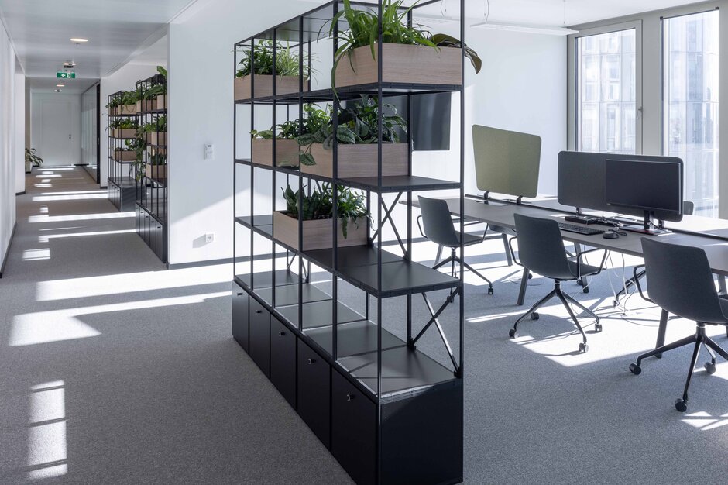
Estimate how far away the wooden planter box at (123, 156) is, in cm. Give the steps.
Edges: (113, 156), (136, 156)
Actual size ≈ 35.2 cm
Apparent size = 136 - 113 = 23 px
Focal length ≈ 660 px
Depth = focal length * actual size / apparent size = 660 * 35.2 / 23 = 1010.1 cm
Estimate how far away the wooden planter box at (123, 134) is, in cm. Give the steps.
Edges: (110, 133), (136, 133)
Actual size ≈ 39.3 cm
Apparent size = 136 - 110 = 26 px
Depth = focal length * actual size / apparent size = 660 * 39.3 / 26 = 997.6 cm
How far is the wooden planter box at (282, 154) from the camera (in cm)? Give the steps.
Edges: (251, 152), (299, 153)
Actual size ≈ 25.3 cm
Apparent size = sqrt((299 - 251)^2 + (153 - 152)^2) = 48 px
Depth = focal length * actual size / apparent size = 660 * 25.3 / 48 = 347.9 cm
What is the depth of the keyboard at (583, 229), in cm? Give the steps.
Edges: (557, 223), (604, 232)
Actual size ≈ 32.2 cm
Apparent size = sqrt((604 - 557)^2 + (232 - 223)^2) = 48 px
Depth = focal length * actual size / apparent size = 660 * 32.2 / 48 = 442.8 cm
